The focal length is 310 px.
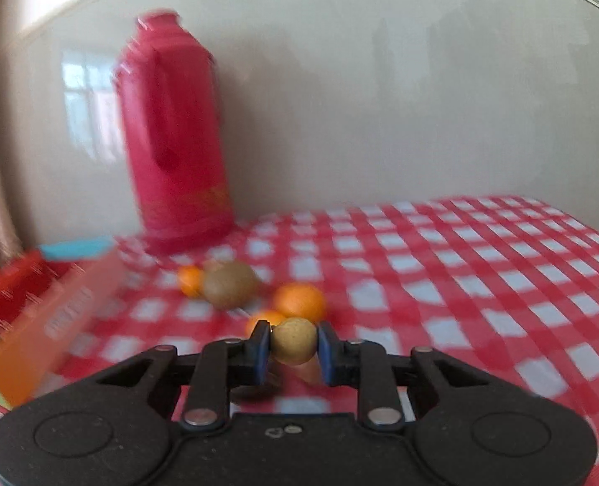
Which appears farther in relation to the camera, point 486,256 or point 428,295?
point 486,256

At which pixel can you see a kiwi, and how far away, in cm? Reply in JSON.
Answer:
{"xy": [229, 285], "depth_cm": 26.9}

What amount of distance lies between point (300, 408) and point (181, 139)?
344 mm

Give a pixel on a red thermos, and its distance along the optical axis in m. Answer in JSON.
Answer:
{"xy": [172, 138], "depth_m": 0.360}

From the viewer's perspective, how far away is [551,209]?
1.410 feet

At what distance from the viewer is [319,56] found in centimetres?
45.7

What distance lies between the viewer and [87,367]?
210 millimetres

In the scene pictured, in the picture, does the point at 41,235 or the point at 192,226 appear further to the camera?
the point at 41,235

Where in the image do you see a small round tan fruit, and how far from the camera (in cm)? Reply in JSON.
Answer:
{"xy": [293, 340], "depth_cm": 11.7}

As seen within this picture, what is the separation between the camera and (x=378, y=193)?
0.541m

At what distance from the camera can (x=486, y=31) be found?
16.24 inches

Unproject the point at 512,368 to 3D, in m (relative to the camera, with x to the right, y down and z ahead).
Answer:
(0.149, 0.085, 0.166)

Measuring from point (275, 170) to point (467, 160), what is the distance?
36.1 centimetres

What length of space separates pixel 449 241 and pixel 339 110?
0.933 ft

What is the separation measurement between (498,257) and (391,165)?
10.68 inches

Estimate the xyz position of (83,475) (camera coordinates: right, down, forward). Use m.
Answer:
(-0.036, 0.038, 0.031)

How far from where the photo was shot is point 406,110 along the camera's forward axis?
0.486 metres

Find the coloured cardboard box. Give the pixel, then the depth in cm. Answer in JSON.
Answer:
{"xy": [47, 317], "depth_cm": 20.7}

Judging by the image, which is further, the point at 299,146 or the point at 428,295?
the point at 299,146

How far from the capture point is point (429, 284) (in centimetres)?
28.2

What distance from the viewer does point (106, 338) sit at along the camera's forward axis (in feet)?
0.820
